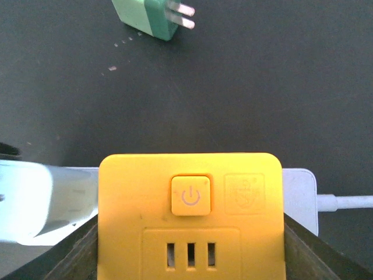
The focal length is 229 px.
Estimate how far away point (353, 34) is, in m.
0.178
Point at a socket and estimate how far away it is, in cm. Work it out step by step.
Pixel: (192, 195)
Opposite edges: (98, 216), (283, 216)
Size in pixels = 283 - 98 = 185 px
Physical size ≈ 5.8 cm
Depth = focal length * physical size / size in pixels = 229 * 5.8 / 185 = 7.2 cm
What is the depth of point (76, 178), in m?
0.106
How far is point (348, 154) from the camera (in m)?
0.161
